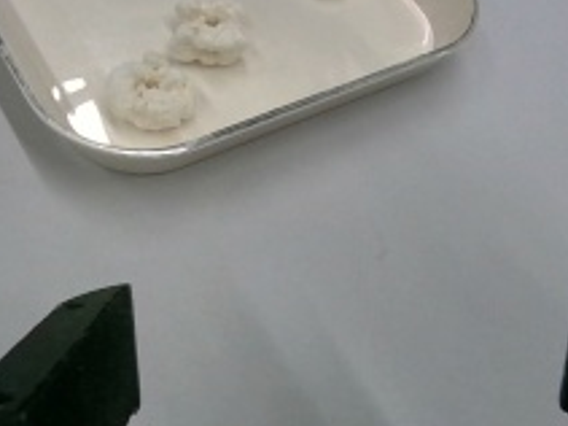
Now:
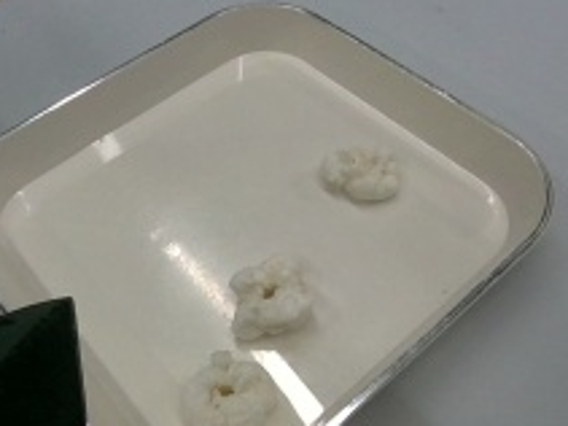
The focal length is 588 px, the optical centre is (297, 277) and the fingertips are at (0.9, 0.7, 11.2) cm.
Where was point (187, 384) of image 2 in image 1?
[115, 70]
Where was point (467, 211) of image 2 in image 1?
[400, 27]
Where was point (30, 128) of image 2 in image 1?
out of view
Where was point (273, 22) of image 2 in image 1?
out of view
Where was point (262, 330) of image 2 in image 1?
[196, 54]
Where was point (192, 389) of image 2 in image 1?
[121, 71]
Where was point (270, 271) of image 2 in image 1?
[216, 6]
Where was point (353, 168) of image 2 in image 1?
out of view
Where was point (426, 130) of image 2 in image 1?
out of view
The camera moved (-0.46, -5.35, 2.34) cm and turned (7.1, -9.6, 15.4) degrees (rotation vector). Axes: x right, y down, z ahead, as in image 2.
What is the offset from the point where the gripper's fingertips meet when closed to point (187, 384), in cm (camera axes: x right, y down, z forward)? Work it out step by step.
Match in image 1: (115, 70)
Lens distortion: small
With the camera's turn undone = (115, 70) rotated by (-7.1, 9.6, -15.4) degrees = (186, 193)
Parallax in y = 193 − 384 = -191 px
Pixels from centre = 193 − 277 = -84 px
Depth = (focal length × move down − pixels from centre × move ahead) ÷ parallax = (588 × (-5.35) − (-84) × 2.34) ÷ (-191) = (-3145.8 − (-196.56)) ÷ (-191) = -2949.24 ÷ (-191) = 15.4 cm
Right of the camera = (x − centre x) × depth ÷ focal length = (187 − 297) × 15.4 ÷ 588 = -2.9 cm
Down from the camera = (y − centre y) × depth ÷ focal length = (384 − 277) × 15.4 ÷ 588 = 2.8 cm
Offset = (right, down, depth) − fingertips = (-2.9, 2.8, 15.4) − (0.9, 0.7, 11.2) = (-3.8, 2.1, 4.2) cm
Between the fingers? no
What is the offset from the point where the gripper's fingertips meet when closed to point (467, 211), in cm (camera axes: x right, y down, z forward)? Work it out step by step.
Match in image 1: (400, 27)
Lens distortion: small
With the camera's turn undone = (400, 27) rotated by (-7.1, 9.6, -15.4) degrees = (436, 71)
Parallax in y = 71 − 211 = -140 px
Pixels from centre = 71 − 277 = -206 px
Depth = (focal length × move down − pixels from centre × move ahead) ÷ parallax = (588 × (-5.35) − (-206) × 2.34) ÷ (-140) = (-3145.8 − (-482.04)) ÷ (-140) = -2663.76 ÷ (-140) = 19.0 cm
Right of the camera = (x − centre x) × depth ÷ focal length = (467 − 297) × 19.0 ÷ 588 = 5.5 cm
Down from the camera = (y − centre y) × depth ÷ focal length = (211 − 277) × 19.0 ÷ 588 = -2.1 cm
Offset = (right, down, depth) − fingertips = (5.5, -2.1, 19.0) − (0.9, 0.7, 11.2) = (4.6, -2.8, 7.8) cm
Between the fingers? no
